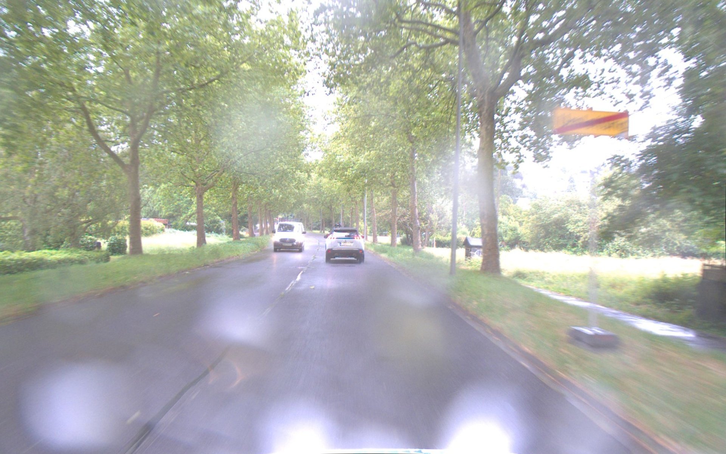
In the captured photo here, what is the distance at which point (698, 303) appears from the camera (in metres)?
20.0

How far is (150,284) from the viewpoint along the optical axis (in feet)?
53.0

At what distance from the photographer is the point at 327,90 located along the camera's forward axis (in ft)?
81.3

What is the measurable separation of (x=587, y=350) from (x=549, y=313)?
3.23m

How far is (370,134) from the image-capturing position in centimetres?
3804

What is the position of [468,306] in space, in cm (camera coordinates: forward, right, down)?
(1188, 193, 154)

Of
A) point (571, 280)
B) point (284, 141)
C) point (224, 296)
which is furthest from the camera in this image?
point (284, 141)

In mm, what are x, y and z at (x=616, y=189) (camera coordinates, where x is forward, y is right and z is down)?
(21657, 8762, -1146)

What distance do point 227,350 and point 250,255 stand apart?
26.9m

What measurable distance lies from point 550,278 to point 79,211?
29365 mm

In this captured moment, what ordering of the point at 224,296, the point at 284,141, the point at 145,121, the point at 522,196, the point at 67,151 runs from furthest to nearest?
the point at 284,141
the point at 67,151
the point at 145,121
the point at 224,296
the point at 522,196

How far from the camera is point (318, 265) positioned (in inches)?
1022

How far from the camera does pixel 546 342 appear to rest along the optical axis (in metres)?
7.54

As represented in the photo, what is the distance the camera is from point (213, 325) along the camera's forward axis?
375 inches

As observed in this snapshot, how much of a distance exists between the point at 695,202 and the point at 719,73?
8175mm

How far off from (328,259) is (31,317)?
17.0 meters

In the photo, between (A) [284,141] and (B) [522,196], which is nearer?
(B) [522,196]

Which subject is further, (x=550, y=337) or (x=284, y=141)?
(x=284, y=141)

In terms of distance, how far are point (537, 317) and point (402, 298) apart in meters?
4.28

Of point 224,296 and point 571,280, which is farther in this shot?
point 571,280

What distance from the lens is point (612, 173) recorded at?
21.2 m

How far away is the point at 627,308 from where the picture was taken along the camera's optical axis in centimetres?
2296

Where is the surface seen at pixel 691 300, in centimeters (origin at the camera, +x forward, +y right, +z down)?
(2395, 1267, 287)
